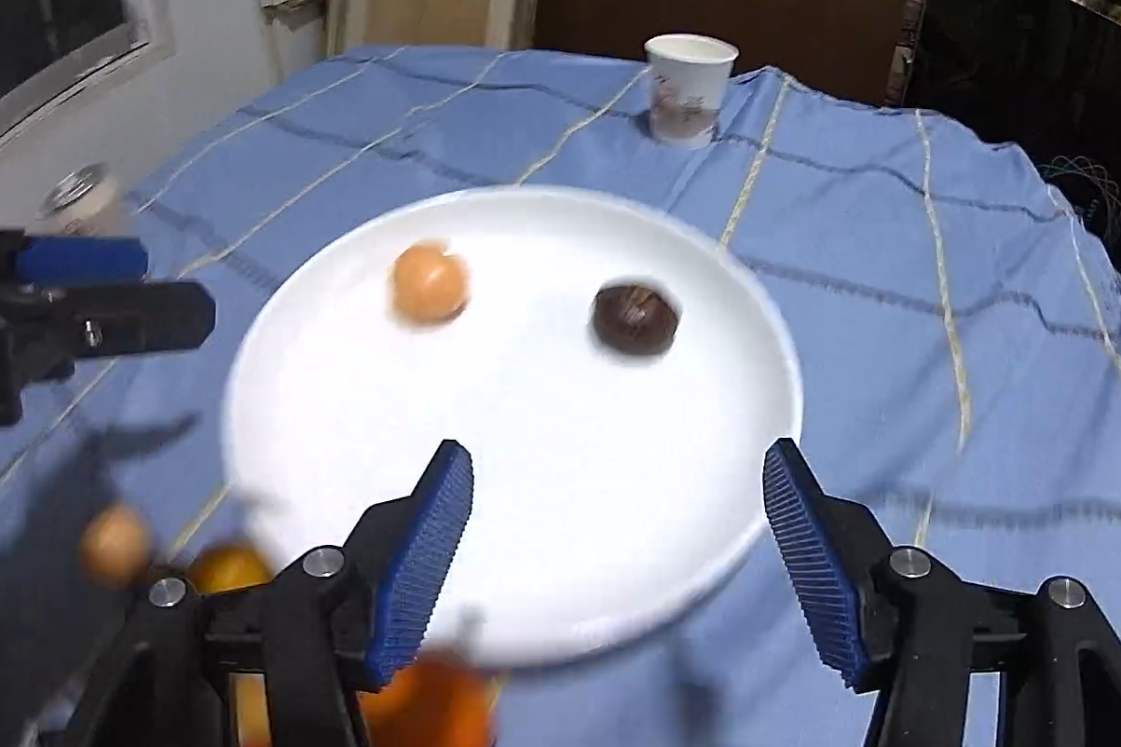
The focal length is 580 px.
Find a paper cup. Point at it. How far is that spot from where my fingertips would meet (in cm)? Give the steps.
Where the fingertips would meet: at (625, 462), depth: about 12.9 cm
Paper cup: at (691, 66), depth: about 41.9 cm
Ahead = object depth - fingertip depth = 41.9 - 12.9 = 29.0 cm
Right of the fingertips: about 5.4 cm
Down from the fingertips: about -22.2 cm
Total distance = sqrt(ahead^2 + right^2 + down^2) = sqrt(29.0^2 + 5.4^2 + (-22.2)^2) = 36.9 cm
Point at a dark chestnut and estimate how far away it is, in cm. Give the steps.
Pixel: (635, 319)
Edge pixels: (592, 309), (675, 330)
Span in pixels = sqrt((675 - 592)^2 + (330 - 309)^2) = 86 px
True span: about 4.2 cm
Depth = focal length * true span / span in pixels = 580 * 4.2 / 86 = 28.3 cm
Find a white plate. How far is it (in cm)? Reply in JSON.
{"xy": [619, 474], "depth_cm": 23.6}
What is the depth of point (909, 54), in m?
1.06
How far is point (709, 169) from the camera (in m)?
0.45
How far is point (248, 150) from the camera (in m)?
0.44
